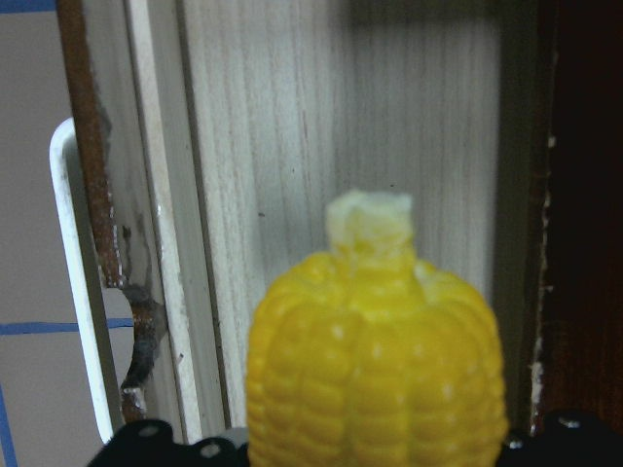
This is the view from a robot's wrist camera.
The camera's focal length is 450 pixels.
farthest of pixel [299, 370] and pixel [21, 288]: pixel [21, 288]
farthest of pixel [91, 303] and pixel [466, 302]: pixel [91, 303]
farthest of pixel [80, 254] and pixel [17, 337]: pixel [17, 337]
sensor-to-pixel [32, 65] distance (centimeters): 32.8
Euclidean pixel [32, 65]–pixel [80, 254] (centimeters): 20.7
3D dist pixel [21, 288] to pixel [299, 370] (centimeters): 34.3
